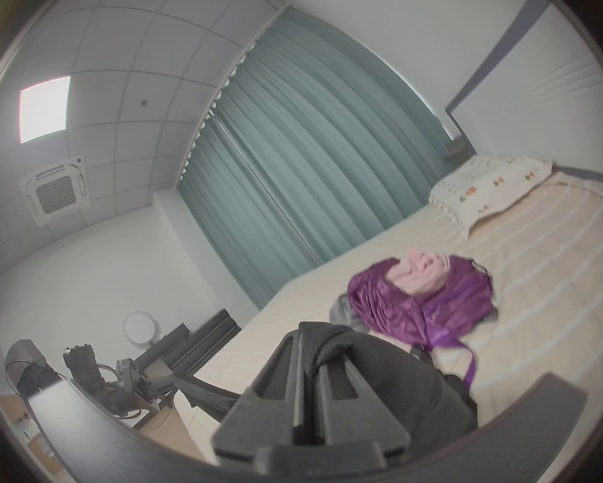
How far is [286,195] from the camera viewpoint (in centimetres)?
183.4

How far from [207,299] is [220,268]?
592 mm

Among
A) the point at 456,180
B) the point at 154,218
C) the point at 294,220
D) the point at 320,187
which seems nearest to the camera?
the point at 456,180

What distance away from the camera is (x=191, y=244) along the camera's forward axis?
258.7cm

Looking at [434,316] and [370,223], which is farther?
[370,223]

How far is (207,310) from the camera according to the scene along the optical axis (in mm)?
2555

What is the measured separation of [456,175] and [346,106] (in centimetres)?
107.0

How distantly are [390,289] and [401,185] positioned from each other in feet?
4.196

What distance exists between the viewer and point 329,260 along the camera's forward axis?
1.882 meters

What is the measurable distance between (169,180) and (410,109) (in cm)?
355.3

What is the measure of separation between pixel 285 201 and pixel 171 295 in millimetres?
2315

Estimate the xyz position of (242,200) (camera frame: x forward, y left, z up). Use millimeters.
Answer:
(2150, 766, 523)

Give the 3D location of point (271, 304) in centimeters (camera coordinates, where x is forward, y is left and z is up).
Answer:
(144.2, 26.1, -54.1)

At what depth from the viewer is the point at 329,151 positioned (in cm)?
146.9

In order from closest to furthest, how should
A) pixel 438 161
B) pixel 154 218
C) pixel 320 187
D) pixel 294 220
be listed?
pixel 438 161
pixel 320 187
pixel 294 220
pixel 154 218

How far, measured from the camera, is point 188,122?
1840 millimetres

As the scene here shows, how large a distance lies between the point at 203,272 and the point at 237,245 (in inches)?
29.67

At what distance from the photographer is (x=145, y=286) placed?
2067 millimetres

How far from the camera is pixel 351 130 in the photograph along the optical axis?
4.325 feet

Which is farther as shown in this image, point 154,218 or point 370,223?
point 154,218

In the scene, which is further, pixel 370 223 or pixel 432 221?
pixel 370 223

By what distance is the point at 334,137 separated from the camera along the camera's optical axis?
140.4 centimetres

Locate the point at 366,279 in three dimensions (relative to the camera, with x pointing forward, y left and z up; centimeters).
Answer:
(45.1, -17.7, -10.4)
